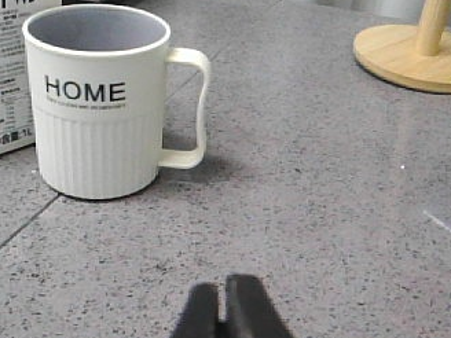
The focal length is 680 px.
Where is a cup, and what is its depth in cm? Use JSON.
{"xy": [98, 58], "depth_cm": 35.2}
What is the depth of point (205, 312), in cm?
10.0
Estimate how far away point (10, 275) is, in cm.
34.4
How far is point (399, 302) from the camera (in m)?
0.345
